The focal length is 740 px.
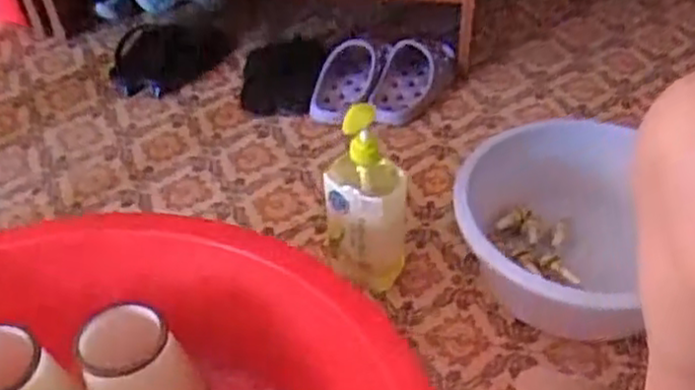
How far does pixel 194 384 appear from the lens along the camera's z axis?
796mm

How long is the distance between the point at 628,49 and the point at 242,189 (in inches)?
40.08

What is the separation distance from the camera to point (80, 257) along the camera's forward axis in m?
0.83

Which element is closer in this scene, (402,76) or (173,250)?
(173,250)

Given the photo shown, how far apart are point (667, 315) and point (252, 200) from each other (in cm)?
74.4

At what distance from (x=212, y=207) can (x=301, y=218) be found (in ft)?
0.50

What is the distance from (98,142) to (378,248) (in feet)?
2.02

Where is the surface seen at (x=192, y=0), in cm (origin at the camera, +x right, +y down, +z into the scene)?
(-33.2, -41.7, 165.1)

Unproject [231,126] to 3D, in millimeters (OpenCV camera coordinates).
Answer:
(-211, -123, 1372)

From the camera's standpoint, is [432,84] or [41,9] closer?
[432,84]

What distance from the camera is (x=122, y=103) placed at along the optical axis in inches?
55.94

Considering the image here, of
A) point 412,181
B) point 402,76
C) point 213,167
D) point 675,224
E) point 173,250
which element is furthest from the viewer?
point 402,76

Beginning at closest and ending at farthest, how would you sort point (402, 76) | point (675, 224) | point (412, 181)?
point (675, 224) → point (412, 181) → point (402, 76)

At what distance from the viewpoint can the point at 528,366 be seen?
0.90m

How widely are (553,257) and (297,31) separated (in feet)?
3.03

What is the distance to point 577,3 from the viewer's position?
1953 millimetres

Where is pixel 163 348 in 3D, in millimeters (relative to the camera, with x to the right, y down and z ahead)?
(-197, 165, 793)

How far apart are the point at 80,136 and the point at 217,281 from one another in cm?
65.1

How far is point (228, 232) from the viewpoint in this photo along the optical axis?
0.83m

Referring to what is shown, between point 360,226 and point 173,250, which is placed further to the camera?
point 360,226

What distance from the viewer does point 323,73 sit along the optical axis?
1.38m

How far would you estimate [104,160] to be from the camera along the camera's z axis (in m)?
1.31

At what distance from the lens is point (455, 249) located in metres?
1.07
